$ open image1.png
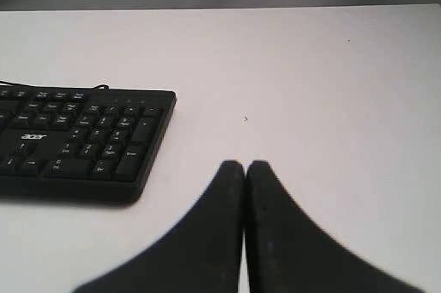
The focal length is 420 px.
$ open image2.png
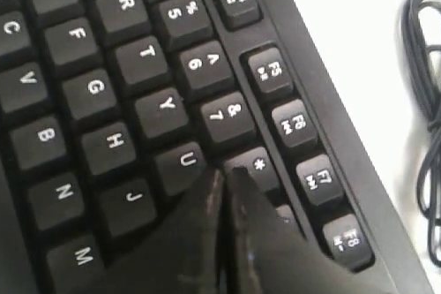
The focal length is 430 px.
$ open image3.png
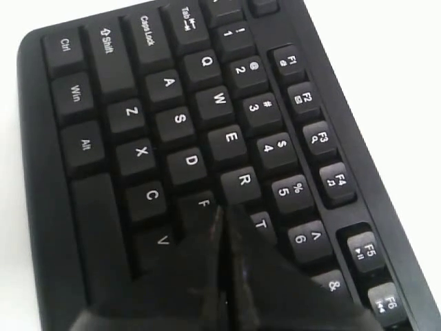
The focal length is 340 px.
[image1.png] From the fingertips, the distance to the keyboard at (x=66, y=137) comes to 12 inches.
